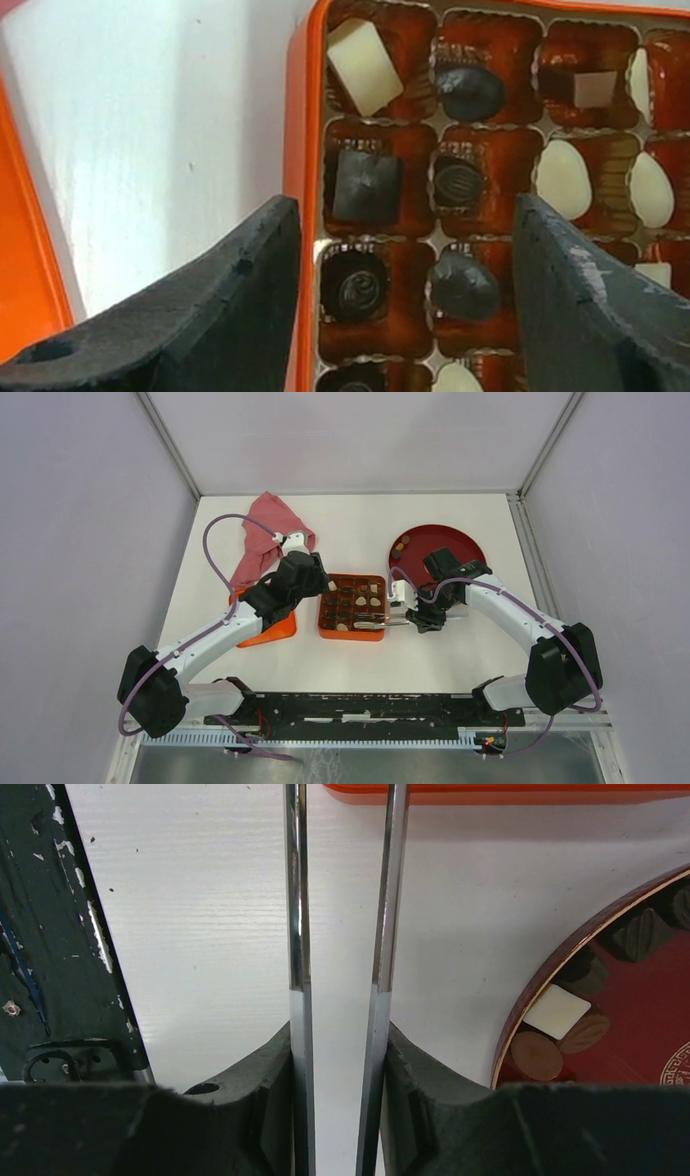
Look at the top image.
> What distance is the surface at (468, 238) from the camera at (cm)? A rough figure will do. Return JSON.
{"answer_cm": 29}
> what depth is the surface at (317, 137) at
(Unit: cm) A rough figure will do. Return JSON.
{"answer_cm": 24}
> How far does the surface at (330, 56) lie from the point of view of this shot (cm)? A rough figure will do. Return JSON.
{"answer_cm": 27}
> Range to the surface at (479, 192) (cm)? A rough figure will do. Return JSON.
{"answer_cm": 29}
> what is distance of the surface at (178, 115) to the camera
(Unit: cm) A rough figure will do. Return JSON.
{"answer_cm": 29}
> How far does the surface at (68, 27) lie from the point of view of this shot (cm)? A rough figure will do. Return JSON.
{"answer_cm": 28}
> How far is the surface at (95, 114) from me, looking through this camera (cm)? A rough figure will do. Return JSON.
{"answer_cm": 28}
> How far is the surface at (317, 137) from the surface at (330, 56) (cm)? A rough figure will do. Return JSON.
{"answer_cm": 4}
